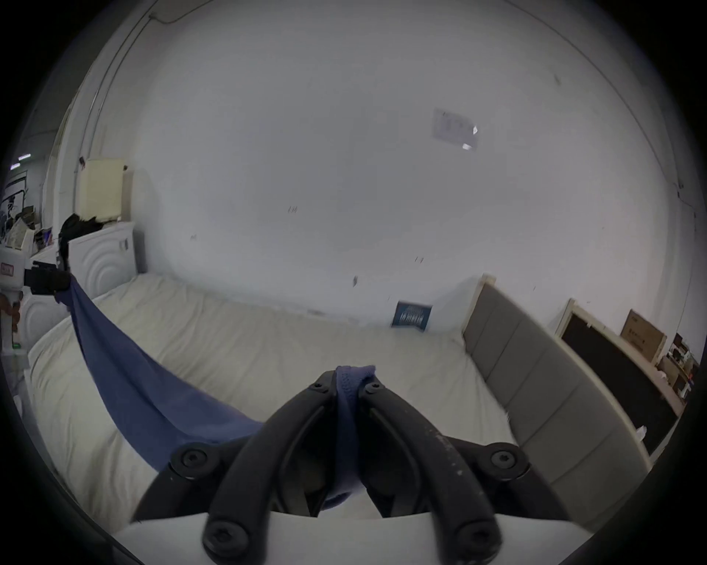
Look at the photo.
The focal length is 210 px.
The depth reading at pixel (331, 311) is 104.8 cm.
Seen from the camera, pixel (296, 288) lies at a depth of 102.6 cm.
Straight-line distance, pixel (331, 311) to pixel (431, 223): 64.0 cm.
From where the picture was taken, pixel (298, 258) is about 97.5 cm away.
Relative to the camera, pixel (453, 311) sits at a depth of 99.7 cm.
